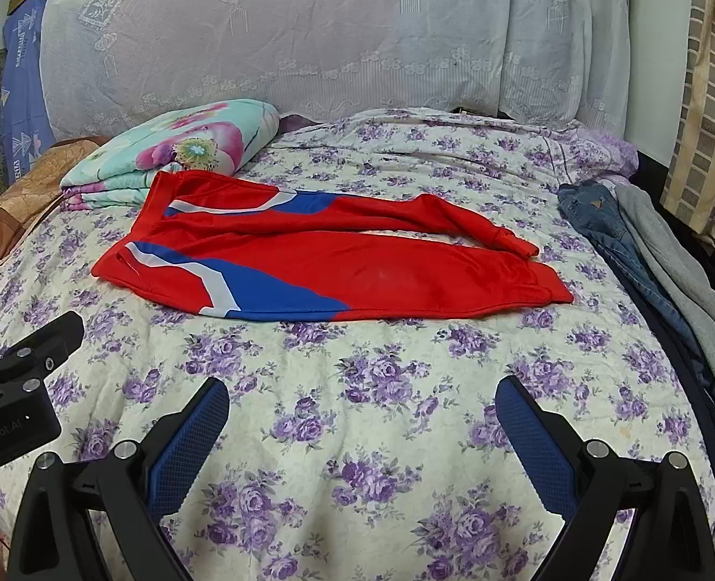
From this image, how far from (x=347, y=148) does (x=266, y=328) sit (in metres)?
0.551

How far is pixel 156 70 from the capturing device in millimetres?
666

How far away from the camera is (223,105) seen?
2.301ft

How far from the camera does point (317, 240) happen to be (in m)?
0.441

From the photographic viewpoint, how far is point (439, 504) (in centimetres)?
18.9

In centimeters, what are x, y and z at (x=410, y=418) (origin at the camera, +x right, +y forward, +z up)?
(4.2, 24.8, -10.2)

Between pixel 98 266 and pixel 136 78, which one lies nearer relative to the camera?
pixel 98 266

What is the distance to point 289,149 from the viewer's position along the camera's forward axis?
2.468 ft

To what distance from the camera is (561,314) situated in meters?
0.351

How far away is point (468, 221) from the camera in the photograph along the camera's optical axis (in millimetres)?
451

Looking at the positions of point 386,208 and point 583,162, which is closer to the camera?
point 386,208

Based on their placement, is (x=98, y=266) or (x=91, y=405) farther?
(x=98, y=266)

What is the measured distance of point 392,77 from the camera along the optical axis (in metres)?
0.699

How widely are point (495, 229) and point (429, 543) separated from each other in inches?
15.48

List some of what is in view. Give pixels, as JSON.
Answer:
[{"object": "grey garment", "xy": [706, 308]}]

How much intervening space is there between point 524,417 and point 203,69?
100.4 cm

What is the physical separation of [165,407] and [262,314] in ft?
0.454

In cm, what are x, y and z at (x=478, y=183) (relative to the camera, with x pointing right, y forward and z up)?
(25.1, 63.7, 22.3)
